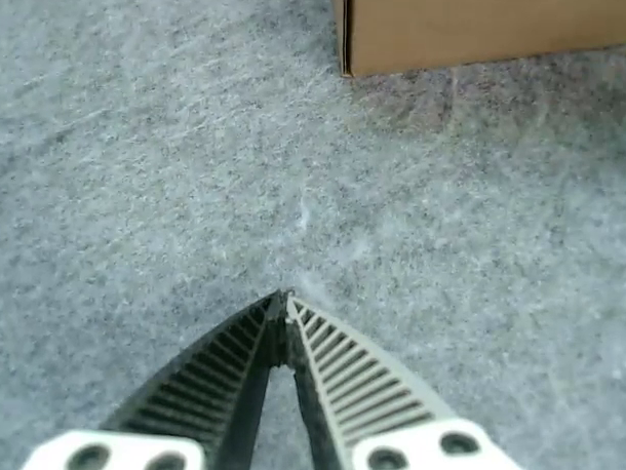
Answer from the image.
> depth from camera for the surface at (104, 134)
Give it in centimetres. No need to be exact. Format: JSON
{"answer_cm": 16}
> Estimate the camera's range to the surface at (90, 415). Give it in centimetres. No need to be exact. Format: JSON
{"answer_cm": 14}
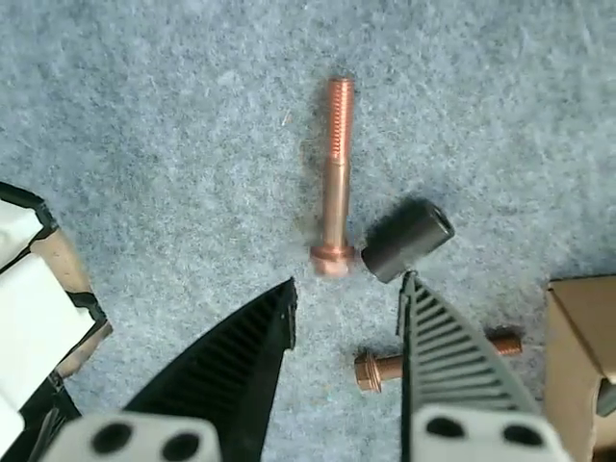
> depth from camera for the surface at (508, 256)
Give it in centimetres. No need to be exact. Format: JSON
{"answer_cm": 18}
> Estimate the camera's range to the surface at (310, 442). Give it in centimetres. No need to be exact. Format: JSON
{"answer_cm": 24}
